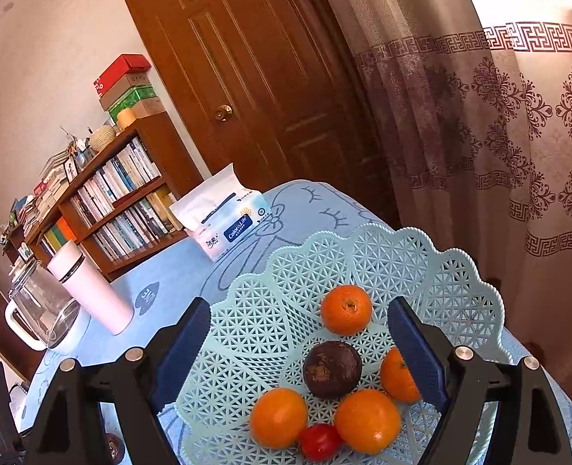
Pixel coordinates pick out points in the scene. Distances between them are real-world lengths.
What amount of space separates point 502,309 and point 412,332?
66 millimetres

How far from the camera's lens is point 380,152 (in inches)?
42.71

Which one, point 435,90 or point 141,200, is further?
point 141,200

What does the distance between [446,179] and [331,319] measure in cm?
68.2

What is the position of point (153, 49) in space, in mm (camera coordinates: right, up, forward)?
(-631, 850, 880)

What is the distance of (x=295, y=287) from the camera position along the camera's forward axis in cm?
23.0

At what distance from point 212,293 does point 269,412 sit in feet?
0.678

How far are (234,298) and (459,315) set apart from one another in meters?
0.179

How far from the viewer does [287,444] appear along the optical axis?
4.85 inches

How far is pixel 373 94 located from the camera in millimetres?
741

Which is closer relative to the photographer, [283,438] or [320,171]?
[283,438]

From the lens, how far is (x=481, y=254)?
28.37 inches

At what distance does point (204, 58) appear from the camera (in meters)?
0.914

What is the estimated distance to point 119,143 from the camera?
89.0cm

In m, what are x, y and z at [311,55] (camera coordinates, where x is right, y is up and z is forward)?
(0.099, 0.732, 0.898)

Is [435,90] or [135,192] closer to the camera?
[435,90]

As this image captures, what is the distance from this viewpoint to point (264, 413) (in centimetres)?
13.4

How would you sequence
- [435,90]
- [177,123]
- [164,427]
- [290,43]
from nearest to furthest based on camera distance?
1. [164,427]
2. [435,90]
3. [290,43]
4. [177,123]

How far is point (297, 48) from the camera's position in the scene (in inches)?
34.90

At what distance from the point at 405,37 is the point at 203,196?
2.017 ft

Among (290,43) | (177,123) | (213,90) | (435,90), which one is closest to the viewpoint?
(435,90)

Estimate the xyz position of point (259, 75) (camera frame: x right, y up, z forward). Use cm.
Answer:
(-12.0, 66.1, 95.6)

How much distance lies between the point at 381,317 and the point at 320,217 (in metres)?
0.190
